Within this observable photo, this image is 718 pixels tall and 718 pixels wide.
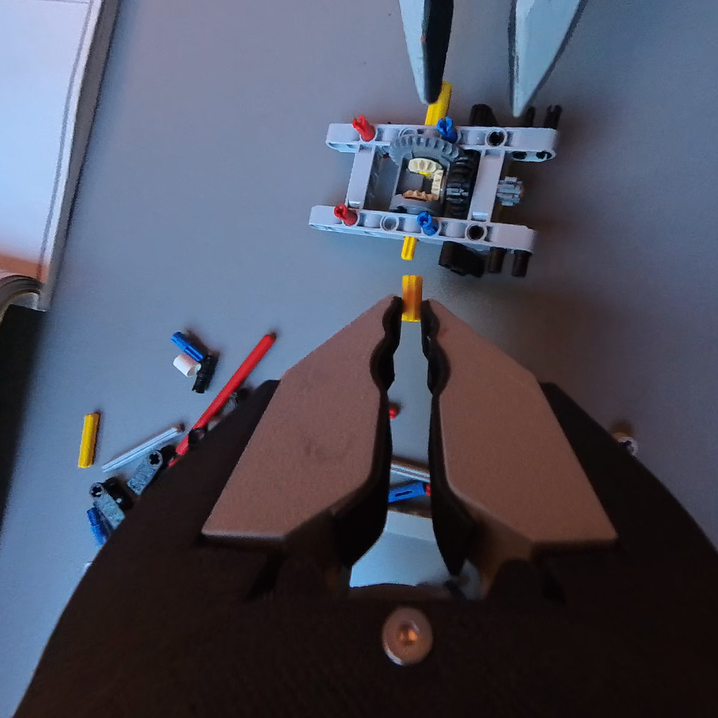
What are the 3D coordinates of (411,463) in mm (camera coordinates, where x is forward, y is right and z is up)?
(166, 22, -41)

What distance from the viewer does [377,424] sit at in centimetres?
8.5

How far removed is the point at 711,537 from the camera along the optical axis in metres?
0.14

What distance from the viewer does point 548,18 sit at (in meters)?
0.10

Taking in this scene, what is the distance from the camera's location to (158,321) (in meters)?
0.20

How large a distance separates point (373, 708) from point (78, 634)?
1.55 inches

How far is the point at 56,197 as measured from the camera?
206mm

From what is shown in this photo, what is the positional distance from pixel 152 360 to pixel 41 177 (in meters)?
0.10

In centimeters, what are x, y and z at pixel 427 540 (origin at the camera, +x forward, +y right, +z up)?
(16.4, 2.8, -7.0)

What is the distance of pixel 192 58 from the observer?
19.4 cm

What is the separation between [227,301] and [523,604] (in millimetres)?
166

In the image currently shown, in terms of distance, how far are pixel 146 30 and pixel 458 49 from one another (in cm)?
14.3

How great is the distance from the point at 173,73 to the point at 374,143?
110 millimetres

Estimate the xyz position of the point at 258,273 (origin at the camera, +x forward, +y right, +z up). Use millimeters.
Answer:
(185, -41, 37)

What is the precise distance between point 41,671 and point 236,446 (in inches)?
1.45

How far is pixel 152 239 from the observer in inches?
7.83

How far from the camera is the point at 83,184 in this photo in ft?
0.69

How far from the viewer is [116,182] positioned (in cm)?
20.4
